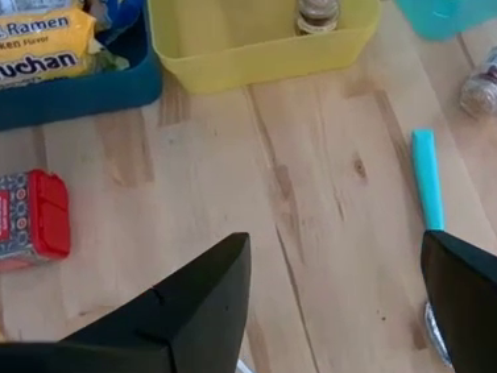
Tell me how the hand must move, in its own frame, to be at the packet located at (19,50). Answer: 20.3 centimeters to the left, 3.7 centimeters up and 20.1 centimeters forward, gripper frame.
